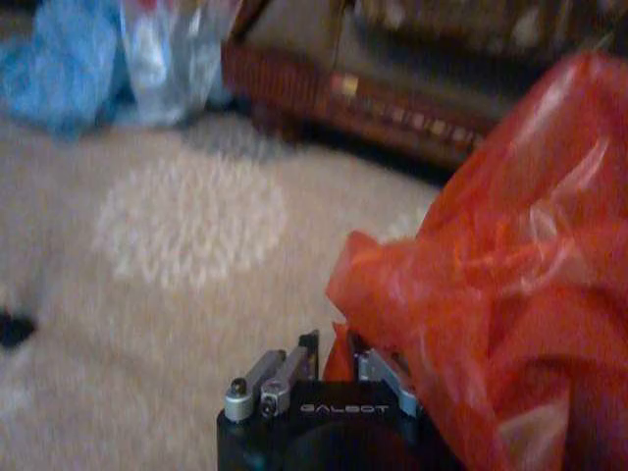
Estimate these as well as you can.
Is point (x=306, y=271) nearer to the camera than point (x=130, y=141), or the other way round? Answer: point (x=306, y=271)
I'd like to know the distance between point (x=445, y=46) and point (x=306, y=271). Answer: 39.3 cm
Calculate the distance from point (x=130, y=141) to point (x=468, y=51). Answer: 70.4 cm
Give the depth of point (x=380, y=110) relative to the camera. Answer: 64.5 cm
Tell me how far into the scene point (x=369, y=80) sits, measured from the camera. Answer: 63.9 cm
